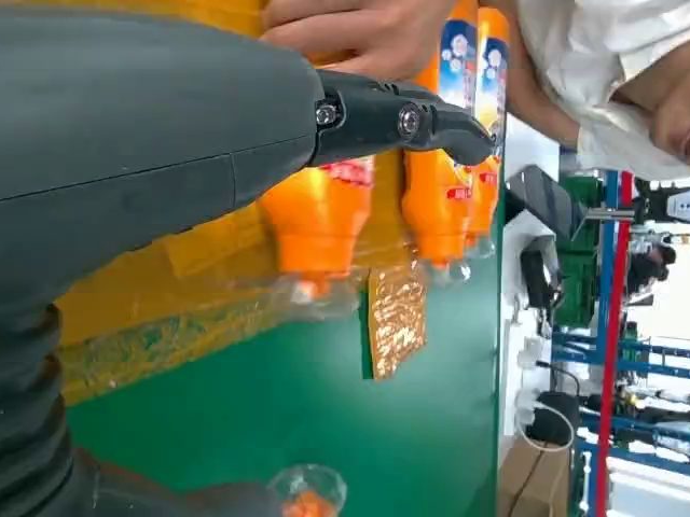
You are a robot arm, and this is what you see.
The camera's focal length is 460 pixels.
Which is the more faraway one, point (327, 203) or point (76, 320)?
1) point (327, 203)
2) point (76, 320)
1)
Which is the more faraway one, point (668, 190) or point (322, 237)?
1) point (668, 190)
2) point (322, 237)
1)
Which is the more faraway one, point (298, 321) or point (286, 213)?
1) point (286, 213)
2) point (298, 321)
2)
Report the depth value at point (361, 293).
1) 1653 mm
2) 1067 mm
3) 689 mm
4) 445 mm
4)
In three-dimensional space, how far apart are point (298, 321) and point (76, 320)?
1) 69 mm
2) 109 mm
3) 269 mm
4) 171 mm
4)
